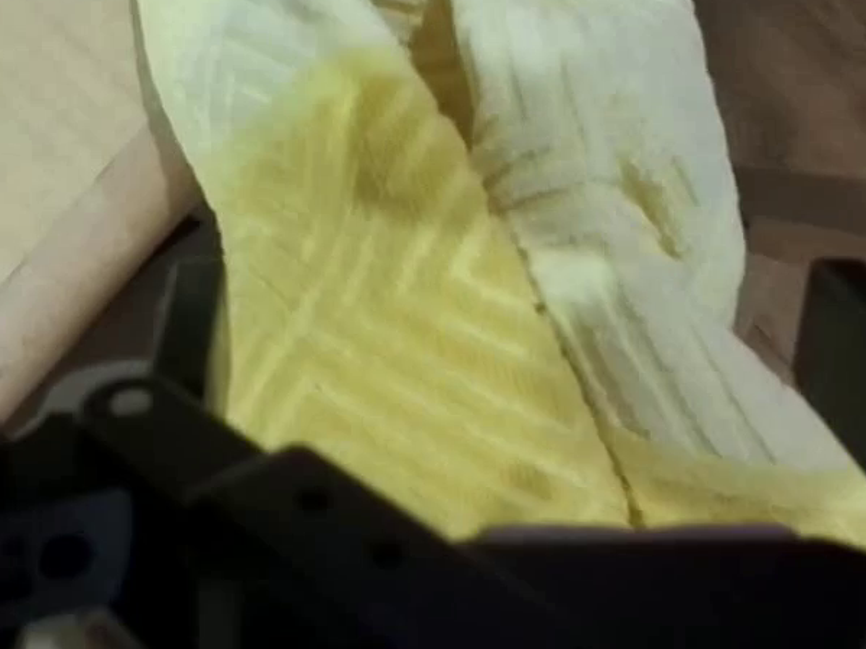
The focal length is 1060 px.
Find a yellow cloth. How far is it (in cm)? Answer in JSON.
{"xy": [440, 265], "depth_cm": 23.3}
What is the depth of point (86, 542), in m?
0.115
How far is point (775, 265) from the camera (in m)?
0.545
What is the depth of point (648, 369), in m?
0.234
